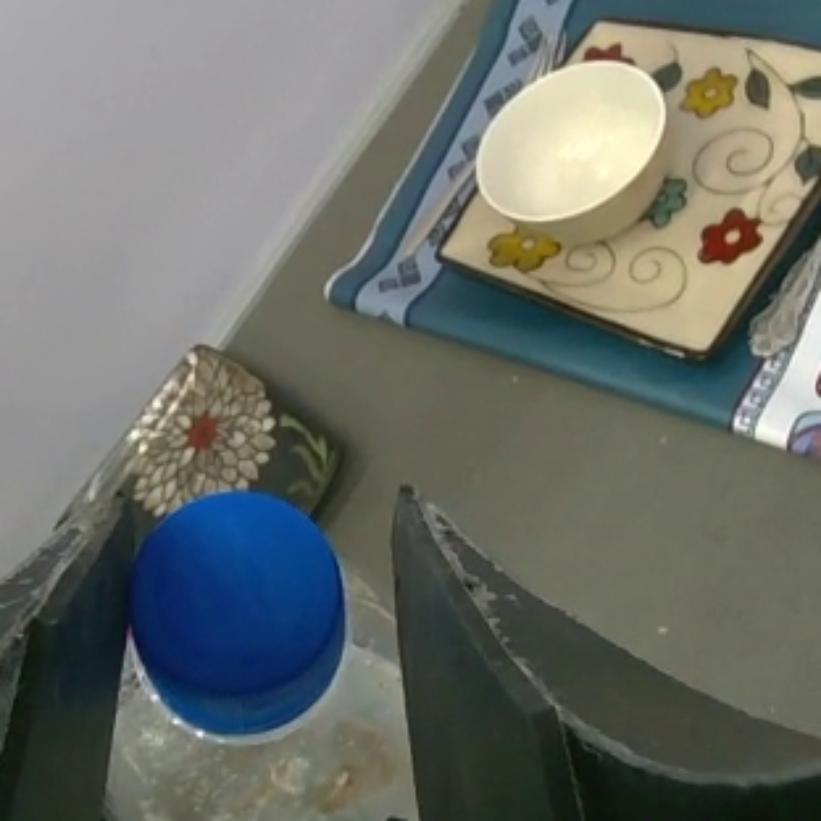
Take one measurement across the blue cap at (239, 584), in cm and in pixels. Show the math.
Physical size ~ 3.3 cm
Edges: (239, 493), (239, 732)
Apparent size = 732 - 493 = 239 px
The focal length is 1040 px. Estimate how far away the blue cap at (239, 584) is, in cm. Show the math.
Depth = focal length * physical size / apparent size = 1040 * 3.3 / 239 = 14.4 cm
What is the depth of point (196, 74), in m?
0.791
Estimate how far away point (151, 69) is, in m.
0.765
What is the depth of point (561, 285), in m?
0.638
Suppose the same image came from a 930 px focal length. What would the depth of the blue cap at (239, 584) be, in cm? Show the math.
Depth = focal length * physical size / apparent size = 930 * 3.3 / 239 = 12.8 cm
